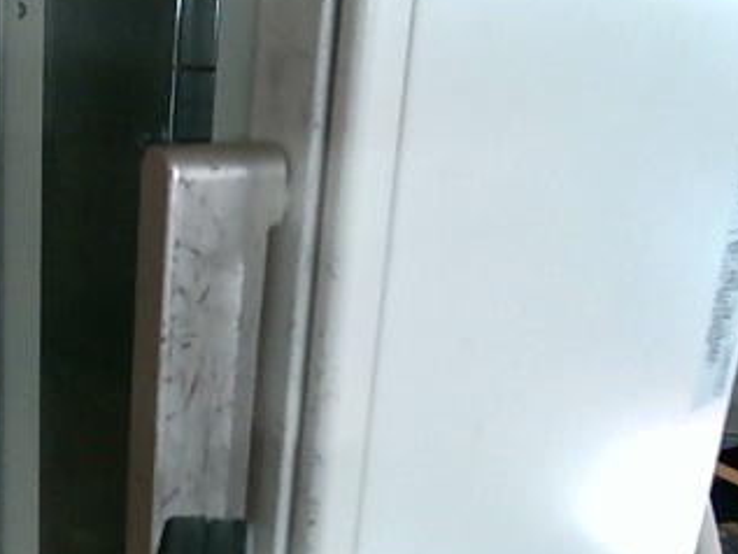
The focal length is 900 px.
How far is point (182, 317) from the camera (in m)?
0.168
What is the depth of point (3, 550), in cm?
33.3
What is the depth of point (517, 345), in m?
0.212
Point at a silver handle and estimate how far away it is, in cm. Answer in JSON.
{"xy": [210, 196], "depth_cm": 16.5}
